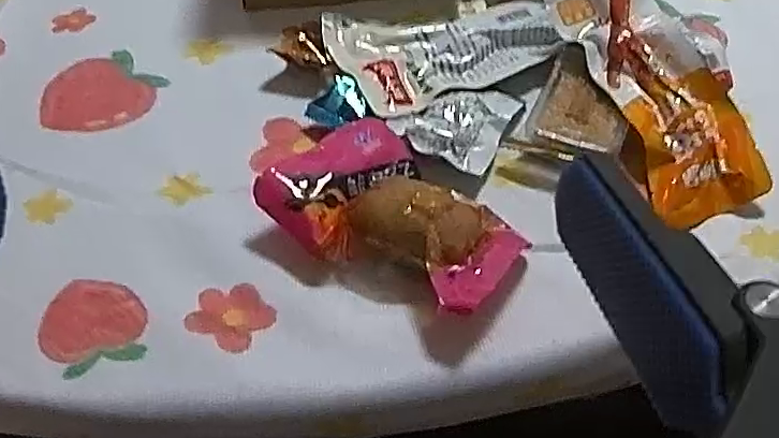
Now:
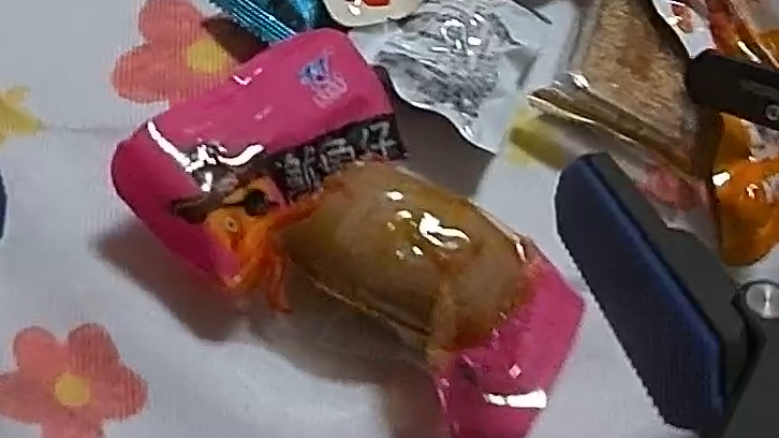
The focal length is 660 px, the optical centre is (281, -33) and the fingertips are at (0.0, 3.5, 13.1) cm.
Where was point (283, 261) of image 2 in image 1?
[347, 229]
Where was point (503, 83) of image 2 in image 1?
[485, 137]
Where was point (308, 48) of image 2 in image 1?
[358, 127]
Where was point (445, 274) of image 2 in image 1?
[431, 220]
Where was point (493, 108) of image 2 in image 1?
[477, 152]
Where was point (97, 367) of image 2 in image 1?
[248, 304]
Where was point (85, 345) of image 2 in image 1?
[240, 294]
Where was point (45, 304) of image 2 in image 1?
[217, 276]
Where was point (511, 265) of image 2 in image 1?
[473, 218]
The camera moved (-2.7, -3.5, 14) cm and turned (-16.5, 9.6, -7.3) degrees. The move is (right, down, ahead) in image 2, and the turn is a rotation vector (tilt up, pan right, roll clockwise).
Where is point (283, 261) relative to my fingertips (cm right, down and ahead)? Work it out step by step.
In image 1: (347, 229)
Lens distortion: significant, but it mostly cancels in the depth
With the camera's turn undone = (347, 229) rotated by (16.5, -9.6, 7.3) degrees = (215, 26)
Shift in y = 26 - 261 = -235 px
Pixels from centre = 26 - (-33) = 59 px
Depth = (focal length * move down - pixels from centre * move ahead) / shift = (660 * (-3.5) - 59 * 14) / (-235) = (-2310 - 826) / (-235) = -3136 / (-235) = 13.3 cm
Right of the camera: about 0.0 cm
Down from the camera: about 6.4 cm
Offset = (right, down, depth) - fingertips = (0.0, 6.4, 13.3) - (0.0, 3.5, 13.1) = (0.0, 2.9, 0.2) cm
Between the fingers? no
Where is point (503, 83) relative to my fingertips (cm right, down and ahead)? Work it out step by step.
In image 1: (485, 137)
Lens distortion: small
With the camera's turn undone = (485, 137) rotated by (16.5, -9.6, 7.3) degrees = (354, -43)
Shift in x = 354 - 503 = -149 px
Pixels from centre = 354 - 281 = 73 px
Depth = (focal length * move right - pixels from centre * move ahead) / shift = (660 * (-2.7) - 73 * 14) / (-149) = (-1782 - 1022) / (-149) = -2804 / (-149) = 18.8 cm
Right of the camera: about 6.7 cm
Down from the camera: about 3.5 cm
Offset = (right, down, depth) - fingertips = (6.7, 3.5, 18.8) - (0.0, 3.5, 13.1) = (6.7, 0.0, 5.7) cm
Between the fingers? no
